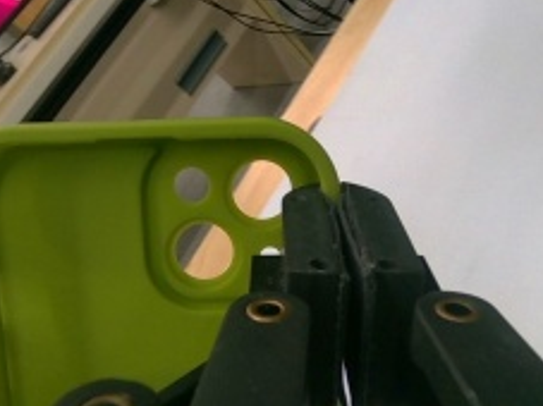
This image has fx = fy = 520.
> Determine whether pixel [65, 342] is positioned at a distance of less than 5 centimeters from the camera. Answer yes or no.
no
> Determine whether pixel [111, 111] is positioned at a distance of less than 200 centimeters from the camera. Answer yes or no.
yes
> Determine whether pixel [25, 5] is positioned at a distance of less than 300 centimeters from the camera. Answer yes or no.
yes
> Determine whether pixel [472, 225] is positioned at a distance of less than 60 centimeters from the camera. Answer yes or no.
yes
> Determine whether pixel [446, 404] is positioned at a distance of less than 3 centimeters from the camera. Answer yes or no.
no
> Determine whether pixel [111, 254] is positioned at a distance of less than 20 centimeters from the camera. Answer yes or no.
yes
